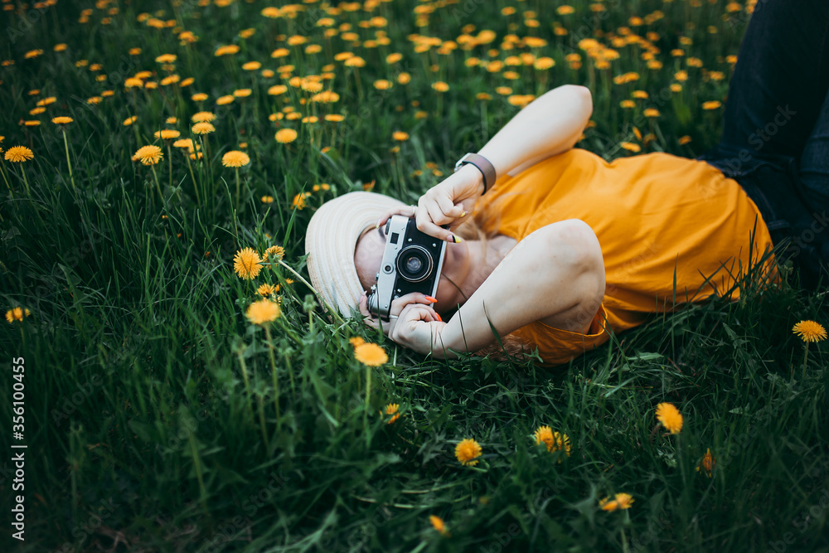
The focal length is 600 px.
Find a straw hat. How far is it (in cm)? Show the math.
Pixel: (341, 244)
Edges: (325, 301), (358, 191)
Apparent span = sqrt((358 - 325)^2 + (301 - 191)^2) = 115 px
True span ≈ 17.6 cm
Distance from the camera = focal length * true span / apparent span = 600 * 17.6 / 115 = 91.8 cm
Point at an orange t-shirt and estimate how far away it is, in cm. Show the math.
Pixel: (632, 233)
Edges: (478, 220), (769, 240)
Apparent span = sqrt((769 - 478)^2 + (240 - 220)^2) = 292 px
True span ≈ 45.4 cm
Distance from the camera = focal length * true span / apparent span = 600 * 45.4 / 292 = 93.3 cm
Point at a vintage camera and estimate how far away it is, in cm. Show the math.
Pixel: (405, 264)
Edges: (381, 317), (421, 232)
Apparent span = sqrt((421 - 381)^2 + (317 - 232)^2) = 94 px
True span ≈ 13.8 cm
Distance from the camera = focal length * true span / apparent span = 600 * 13.8 / 94 = 88.1 cm
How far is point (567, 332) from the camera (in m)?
0.835
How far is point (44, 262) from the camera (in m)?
0.915
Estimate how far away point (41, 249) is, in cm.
91.5
